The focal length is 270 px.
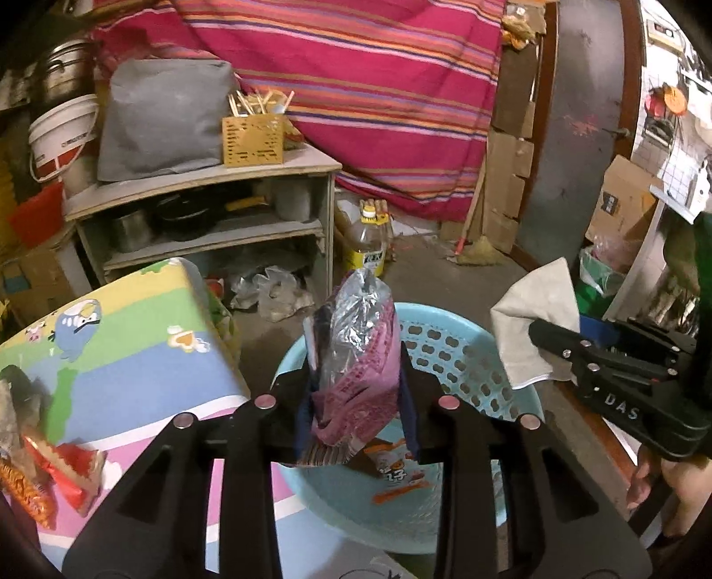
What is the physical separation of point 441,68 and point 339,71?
0.477 metres

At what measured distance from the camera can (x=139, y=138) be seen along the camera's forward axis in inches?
19.06

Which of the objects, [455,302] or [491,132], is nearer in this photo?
[455,302]

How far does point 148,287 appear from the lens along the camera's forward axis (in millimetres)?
315

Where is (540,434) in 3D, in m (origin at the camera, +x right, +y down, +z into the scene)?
(0.051, 0.042, 0.055)

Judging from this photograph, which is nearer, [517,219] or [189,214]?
[189,214]

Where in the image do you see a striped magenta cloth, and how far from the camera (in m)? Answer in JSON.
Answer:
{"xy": [378, 89], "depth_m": 0.876}

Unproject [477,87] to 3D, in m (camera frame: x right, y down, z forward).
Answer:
(0.601, -0.967, 1.008)

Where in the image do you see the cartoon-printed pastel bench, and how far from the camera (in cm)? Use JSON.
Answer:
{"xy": [134, 356], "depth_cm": 22.5}

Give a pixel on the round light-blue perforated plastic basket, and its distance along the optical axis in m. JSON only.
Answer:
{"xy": [450, 356], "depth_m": 0.315}

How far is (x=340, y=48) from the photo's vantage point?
2.399 feet

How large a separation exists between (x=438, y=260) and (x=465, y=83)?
3.077ft

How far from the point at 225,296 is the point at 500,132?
161.6cm

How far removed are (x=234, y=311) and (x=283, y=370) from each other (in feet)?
2.733

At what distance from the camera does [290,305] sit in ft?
3.180

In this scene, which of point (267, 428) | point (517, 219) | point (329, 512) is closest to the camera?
point (267, 428)

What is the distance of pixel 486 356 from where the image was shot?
279 mm

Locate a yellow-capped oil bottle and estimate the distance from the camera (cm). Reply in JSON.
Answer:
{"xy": [367, 245], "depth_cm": 106.8}

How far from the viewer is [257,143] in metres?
0.579

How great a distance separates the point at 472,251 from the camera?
141.0cm

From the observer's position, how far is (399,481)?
301 millimetres
